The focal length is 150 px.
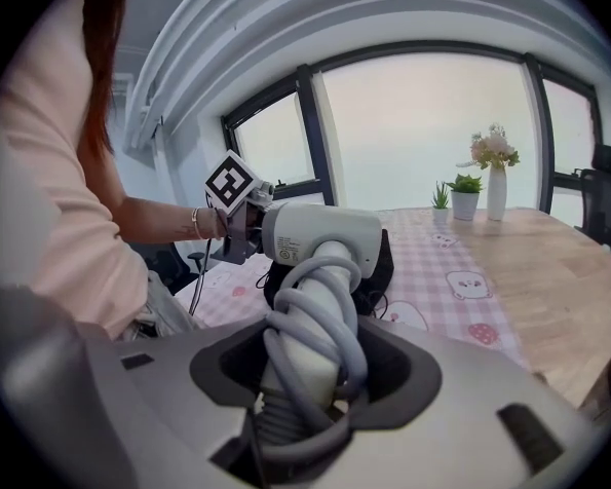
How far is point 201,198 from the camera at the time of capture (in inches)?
56.32

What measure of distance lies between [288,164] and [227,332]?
4.466 ft

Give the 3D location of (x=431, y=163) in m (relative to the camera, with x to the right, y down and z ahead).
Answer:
(0.813, -0.524, 0.752)

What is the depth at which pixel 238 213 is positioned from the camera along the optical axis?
196 millimetres

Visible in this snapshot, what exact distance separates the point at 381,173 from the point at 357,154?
211mm

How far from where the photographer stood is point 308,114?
87.5 cm

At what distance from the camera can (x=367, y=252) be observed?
0.119 m

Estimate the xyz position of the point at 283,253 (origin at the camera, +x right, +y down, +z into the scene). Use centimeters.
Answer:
(-1.8, 0.7, 13.2)

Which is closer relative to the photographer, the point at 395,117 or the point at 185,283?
the point at 395,117

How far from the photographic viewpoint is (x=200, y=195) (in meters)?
1.418

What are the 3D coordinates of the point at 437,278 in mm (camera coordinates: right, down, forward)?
(239, 65, 224)

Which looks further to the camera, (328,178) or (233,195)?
(328,178)

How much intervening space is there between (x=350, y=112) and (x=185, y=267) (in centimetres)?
184.9

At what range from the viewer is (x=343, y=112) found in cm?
85.6

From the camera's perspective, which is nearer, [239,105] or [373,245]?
[373,245]

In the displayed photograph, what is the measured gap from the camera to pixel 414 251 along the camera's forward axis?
1.056 ft

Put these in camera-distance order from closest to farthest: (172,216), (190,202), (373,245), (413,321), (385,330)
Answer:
(385,330) → (373,245) → (413,321) → (172,216) → (190,202)

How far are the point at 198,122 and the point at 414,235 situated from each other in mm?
1789

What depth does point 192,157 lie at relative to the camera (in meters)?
1.251

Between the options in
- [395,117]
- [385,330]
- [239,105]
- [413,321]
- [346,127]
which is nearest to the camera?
[385,330]

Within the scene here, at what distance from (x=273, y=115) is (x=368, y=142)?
0.800 m

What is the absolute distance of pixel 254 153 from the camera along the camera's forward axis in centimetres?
131.0

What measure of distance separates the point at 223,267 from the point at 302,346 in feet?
1.636
